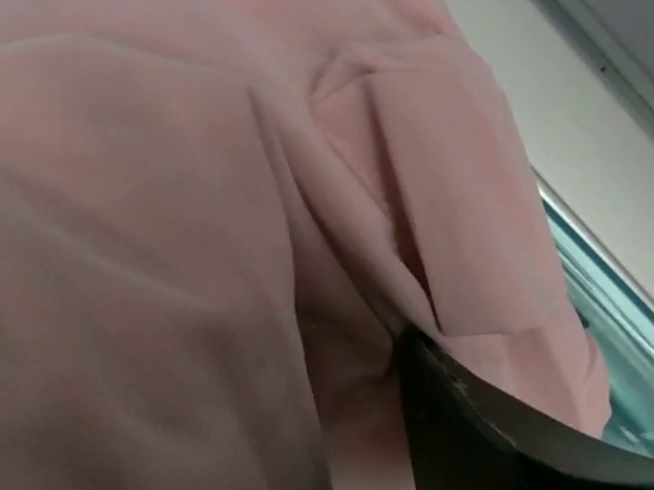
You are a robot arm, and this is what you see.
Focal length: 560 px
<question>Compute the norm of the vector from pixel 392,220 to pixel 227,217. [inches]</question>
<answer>about 1.6 in</answer>
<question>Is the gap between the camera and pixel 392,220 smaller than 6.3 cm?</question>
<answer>no</answer>
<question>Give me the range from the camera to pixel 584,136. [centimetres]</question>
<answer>about 27.2 cm</answer>
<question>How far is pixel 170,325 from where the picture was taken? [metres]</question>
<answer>about 0.099 m</answer>
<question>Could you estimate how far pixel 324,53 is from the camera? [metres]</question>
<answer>about 0.148 m</answer>
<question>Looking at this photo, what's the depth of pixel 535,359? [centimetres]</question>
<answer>about 14.9 cm</answer>
